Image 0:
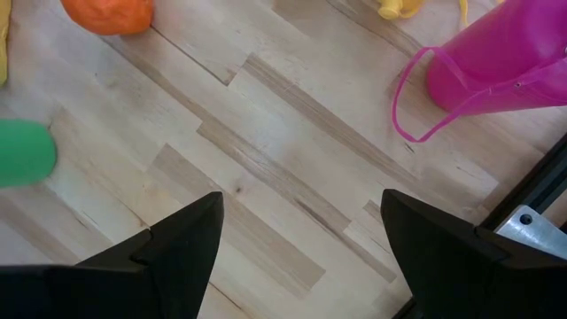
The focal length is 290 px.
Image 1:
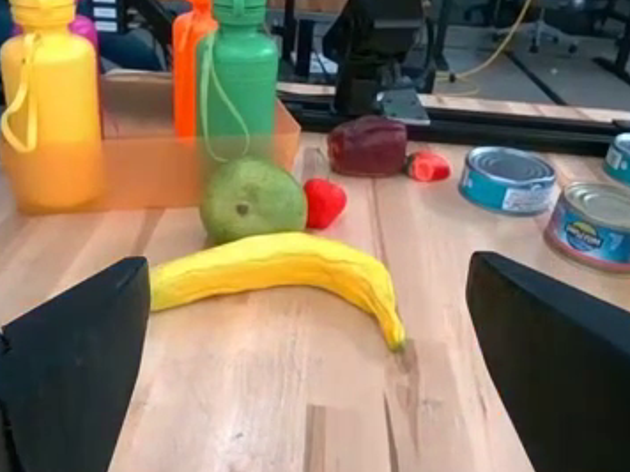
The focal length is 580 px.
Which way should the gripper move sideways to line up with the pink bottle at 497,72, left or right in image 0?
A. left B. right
B
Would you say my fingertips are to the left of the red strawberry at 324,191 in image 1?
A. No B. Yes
B
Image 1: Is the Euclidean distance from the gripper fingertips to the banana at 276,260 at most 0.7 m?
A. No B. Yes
B
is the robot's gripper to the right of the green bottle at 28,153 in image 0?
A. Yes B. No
A
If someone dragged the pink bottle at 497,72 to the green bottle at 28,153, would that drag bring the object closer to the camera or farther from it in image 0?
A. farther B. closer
A
